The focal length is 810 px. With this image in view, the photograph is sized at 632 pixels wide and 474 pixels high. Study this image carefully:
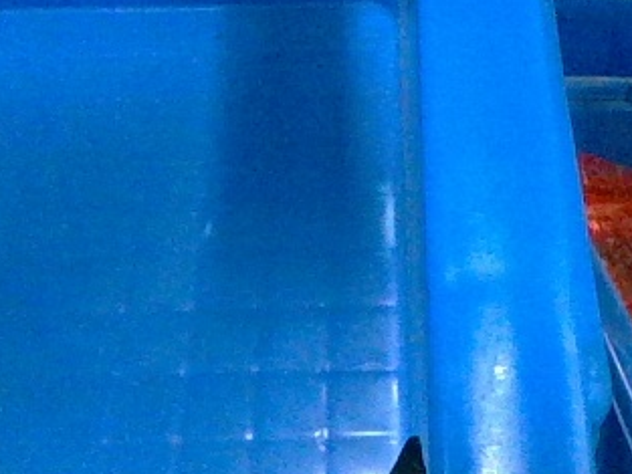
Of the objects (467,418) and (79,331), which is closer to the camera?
(467,418)

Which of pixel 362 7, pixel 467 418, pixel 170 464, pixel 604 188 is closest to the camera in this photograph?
pixel 467 418

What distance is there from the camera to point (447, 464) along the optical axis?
7.6cm

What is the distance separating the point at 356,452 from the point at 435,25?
0.571 feet

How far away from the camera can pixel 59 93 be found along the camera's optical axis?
0.307 m

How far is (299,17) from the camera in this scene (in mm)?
308

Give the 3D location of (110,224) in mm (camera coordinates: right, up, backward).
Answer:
(-68, 4, -281)

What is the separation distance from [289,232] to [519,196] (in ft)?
0.618

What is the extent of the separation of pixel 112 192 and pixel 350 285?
0.087 metres

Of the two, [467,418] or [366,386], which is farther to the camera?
[366,386]

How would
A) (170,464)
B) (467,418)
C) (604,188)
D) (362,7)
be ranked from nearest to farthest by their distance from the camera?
1. (467,418)
2. (170,464)
3. (362,7)
4. (604,188)

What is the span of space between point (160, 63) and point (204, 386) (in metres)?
0.126

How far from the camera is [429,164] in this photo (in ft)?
0.293

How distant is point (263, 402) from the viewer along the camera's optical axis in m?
0.244

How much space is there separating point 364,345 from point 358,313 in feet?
0.035

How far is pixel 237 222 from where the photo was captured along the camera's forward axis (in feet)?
0.901

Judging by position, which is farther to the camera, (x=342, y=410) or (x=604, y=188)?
(x=604, y=188)

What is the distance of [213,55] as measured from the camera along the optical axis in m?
0.305

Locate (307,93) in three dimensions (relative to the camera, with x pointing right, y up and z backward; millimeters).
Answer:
(-2, 51, -293)

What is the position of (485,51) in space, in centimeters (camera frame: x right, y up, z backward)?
(2.0, 2.2, -9.5)

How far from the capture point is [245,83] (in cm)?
29.8

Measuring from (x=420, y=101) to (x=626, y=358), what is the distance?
264 millimetres

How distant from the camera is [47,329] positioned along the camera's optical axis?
26.6 centimetres
